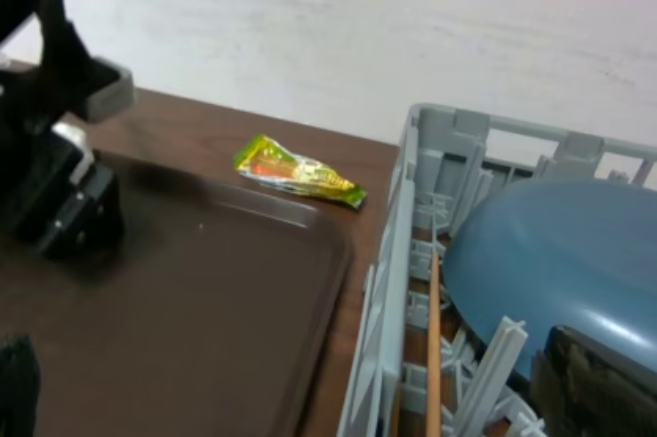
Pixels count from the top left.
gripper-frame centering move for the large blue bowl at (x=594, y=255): 6.4 inches right / 2.7 inches down.
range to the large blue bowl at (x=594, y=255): 10.3 inches.
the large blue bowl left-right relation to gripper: Right.
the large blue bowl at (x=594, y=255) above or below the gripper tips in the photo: Above.
